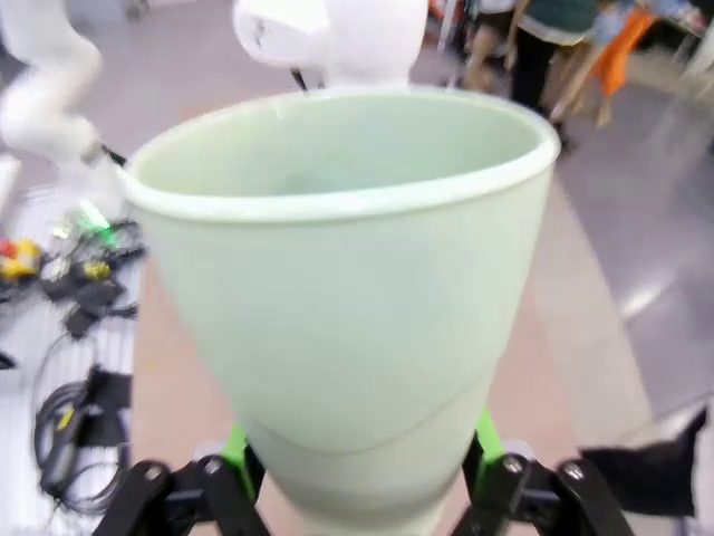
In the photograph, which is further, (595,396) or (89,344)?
(595,396)

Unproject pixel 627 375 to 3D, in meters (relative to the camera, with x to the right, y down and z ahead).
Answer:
(1.145, 0.397, 1.433)

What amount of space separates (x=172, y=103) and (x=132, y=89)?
0.409 meters

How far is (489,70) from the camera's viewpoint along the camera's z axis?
8.053 ft

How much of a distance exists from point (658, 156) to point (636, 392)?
1.894 meters

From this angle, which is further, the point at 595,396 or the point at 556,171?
the point at 556,171

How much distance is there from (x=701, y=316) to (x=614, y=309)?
681 millimetres

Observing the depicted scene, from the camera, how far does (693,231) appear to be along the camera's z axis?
6.317 feet

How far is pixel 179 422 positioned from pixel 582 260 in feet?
5.941

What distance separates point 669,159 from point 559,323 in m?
1.971

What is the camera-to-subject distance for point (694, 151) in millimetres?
2415

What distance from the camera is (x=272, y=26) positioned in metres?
0.282

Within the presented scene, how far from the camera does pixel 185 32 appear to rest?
246.0 cm

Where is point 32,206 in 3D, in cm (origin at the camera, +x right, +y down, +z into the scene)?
(-81.3, -19.1, 76.6)

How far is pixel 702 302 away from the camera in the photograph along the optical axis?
1659 mm

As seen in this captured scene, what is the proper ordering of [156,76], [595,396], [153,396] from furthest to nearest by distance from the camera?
[156,76]
[595,396]
[153,396]

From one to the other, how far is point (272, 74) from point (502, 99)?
1.429 m

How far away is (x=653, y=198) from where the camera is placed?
2.015m

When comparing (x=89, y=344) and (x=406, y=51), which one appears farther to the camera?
(x=89, y=344)

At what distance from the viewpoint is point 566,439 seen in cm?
48.1

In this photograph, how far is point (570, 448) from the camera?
47.4 cm

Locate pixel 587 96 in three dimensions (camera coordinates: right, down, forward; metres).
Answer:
(1.714, -1.393, 2.481)

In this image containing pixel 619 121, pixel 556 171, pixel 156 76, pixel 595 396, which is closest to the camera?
pixel 595 396
